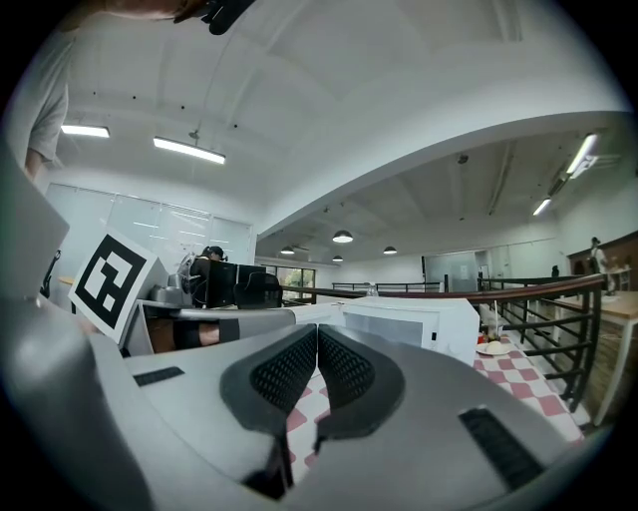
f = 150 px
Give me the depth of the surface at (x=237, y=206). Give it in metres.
Depth: 3.198 metres.
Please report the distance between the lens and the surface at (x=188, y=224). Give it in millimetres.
Roughly 2501 millimetres.
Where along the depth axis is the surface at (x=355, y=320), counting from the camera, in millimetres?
It's 548 millimetres away.
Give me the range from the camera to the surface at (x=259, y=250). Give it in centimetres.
The surface at (x=259, y=250) sits about 552.1 centimetres away.
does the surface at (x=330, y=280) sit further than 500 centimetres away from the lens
Yes.
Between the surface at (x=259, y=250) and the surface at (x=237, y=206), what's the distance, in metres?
2.548 metres
